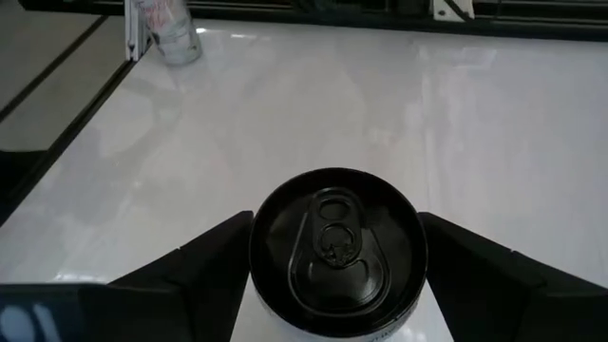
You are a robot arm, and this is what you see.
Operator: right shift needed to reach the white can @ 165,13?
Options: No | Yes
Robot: No
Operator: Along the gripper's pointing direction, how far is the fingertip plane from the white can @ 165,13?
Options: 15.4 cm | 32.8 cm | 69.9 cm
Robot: 32.8 cm
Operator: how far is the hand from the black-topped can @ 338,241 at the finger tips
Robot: 1.7 cm
